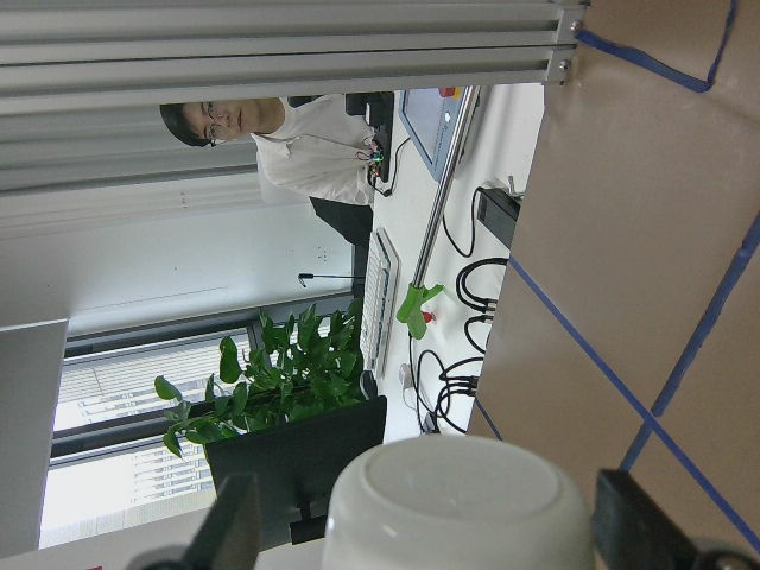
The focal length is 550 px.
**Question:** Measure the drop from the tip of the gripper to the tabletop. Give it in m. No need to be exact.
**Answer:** Approximately 0.27 m.

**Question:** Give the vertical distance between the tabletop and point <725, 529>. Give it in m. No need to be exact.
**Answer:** Approximately 0.00 m.

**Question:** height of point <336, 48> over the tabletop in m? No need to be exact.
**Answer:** Approximately 0.21 m.

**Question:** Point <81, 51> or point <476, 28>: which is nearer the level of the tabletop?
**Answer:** Point <476, 28>.

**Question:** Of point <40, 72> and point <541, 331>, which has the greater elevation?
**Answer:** Point <40, 72>.

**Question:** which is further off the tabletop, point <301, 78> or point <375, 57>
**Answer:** Point <301, 78>.

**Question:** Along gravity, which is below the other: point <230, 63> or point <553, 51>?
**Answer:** Point <553, 51>.

